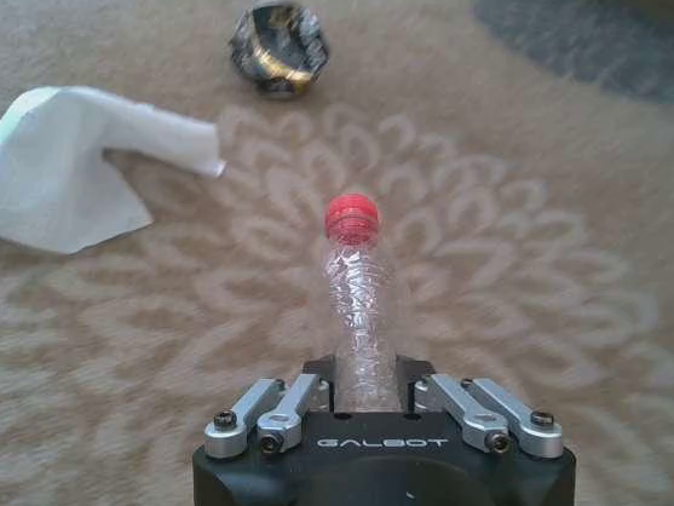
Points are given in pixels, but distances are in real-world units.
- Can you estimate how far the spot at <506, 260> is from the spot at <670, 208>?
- approximately 20.3 cm
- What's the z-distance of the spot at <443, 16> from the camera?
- approximately 63.7 cm
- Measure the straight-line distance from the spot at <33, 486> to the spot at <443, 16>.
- approximately 66.3 cm
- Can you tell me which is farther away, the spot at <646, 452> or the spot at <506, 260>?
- the spot at <506, 260>
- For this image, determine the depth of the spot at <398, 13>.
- approximately 61.8 cm
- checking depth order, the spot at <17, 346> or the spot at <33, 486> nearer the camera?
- the spot at <33, 486>
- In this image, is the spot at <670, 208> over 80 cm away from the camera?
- no
